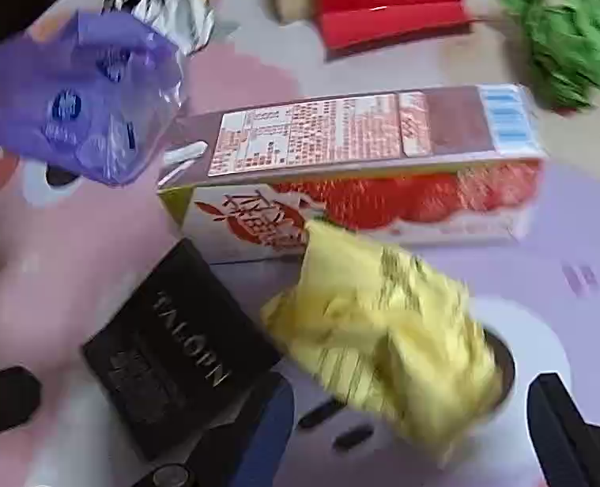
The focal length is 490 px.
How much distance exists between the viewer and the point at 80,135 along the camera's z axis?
0.254 m

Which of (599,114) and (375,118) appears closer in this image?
(375,118)

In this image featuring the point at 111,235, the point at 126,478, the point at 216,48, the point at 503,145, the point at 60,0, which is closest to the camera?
the point at 503,145

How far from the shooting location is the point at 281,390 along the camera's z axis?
0.113 meters

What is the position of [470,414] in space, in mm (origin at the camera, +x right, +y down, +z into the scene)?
(45, 47, 123)

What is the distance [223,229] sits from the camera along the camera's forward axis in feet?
0.621

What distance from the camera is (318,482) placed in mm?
166

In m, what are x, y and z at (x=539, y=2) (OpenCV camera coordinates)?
(0.116, -0.125, 0.207)

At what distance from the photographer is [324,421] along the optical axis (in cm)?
17.6

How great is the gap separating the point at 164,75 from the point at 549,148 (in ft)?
0.658

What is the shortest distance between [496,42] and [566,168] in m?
0.097

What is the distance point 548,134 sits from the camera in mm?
213

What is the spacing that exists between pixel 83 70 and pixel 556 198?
25.6cm

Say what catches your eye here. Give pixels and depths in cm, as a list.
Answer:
- crumpled yellow wrapper (384,345): 13.2 cm
- purple plastic bag (77,102): 25.0 cm
- long strawberry carton (361,173): 15.8 cm
- black TALOPN box (180,354): 18.1 cm

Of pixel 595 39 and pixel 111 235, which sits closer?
pixel 595 39

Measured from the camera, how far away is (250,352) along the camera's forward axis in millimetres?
173

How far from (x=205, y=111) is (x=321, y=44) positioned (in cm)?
7.9

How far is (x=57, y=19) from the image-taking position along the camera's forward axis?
404mm
